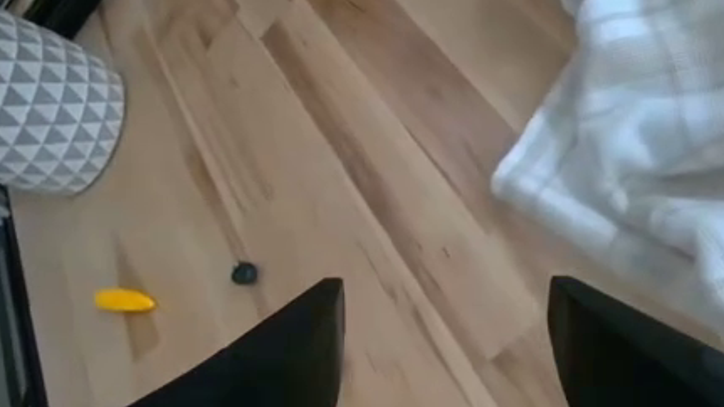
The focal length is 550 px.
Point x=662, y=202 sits 8 in from the camera.
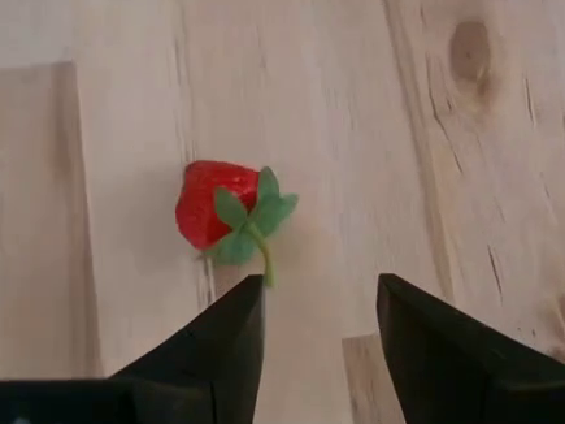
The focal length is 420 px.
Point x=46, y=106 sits 6 in from the camera.
